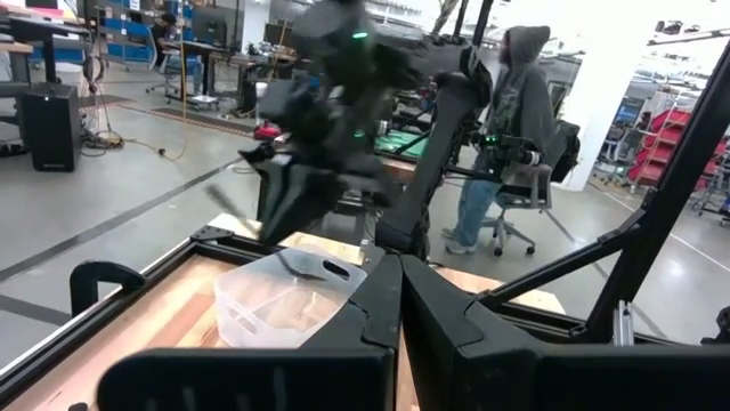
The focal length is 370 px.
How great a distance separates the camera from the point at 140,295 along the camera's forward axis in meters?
0.54

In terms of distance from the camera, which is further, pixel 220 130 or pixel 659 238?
pixel 220 130

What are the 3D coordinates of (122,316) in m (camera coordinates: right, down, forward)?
(-0.335, 0.148, 0.500)

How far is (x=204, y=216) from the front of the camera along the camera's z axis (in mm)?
2739

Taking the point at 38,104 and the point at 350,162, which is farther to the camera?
the point at 38,104

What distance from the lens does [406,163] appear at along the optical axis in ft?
5.59

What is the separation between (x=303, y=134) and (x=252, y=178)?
3427mm

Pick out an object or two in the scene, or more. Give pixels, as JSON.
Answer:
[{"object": "grey hood", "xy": [510, 126]}]

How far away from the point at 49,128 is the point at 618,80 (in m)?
5.82

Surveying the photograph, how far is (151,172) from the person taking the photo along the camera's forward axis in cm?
324.8

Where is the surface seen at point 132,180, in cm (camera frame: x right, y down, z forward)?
(-193.4, -22.7, 302.5)

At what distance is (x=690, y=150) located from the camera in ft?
1.68

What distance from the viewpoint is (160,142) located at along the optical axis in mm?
4051

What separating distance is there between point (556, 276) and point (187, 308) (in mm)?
578

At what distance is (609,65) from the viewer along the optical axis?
4.45 metres

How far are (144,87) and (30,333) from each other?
5.25 metres

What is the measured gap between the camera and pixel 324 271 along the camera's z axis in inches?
24.85

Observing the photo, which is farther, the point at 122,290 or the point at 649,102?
the point at 649,102
